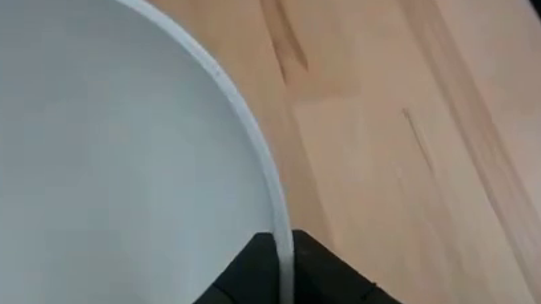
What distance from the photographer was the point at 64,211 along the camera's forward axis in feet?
0.429

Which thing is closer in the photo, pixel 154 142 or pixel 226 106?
pixel 226 106

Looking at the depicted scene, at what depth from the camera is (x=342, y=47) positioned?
285 mm

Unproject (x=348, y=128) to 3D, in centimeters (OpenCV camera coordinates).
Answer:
(4.6, -1.4, 26.0)

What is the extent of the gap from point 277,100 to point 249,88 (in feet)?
0.062

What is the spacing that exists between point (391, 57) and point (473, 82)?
5.4cm

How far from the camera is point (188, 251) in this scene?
0.406ft

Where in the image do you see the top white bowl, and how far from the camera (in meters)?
(25,185), 0.129 meters

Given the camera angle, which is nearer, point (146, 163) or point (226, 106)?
point (226, 106)

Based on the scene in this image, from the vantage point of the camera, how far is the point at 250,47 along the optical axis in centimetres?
27.9

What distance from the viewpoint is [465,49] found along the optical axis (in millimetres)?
294

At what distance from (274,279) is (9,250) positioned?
98 mm

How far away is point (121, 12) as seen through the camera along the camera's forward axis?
10.4 centimetres

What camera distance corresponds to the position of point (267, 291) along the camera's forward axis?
0.233 ft

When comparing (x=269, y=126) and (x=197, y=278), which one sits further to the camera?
(x=269, y=126)

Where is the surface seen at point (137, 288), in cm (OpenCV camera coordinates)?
(-4.1, 4.3, 12.9)

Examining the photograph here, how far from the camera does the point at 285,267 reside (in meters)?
0.091

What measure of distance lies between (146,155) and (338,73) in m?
0.178
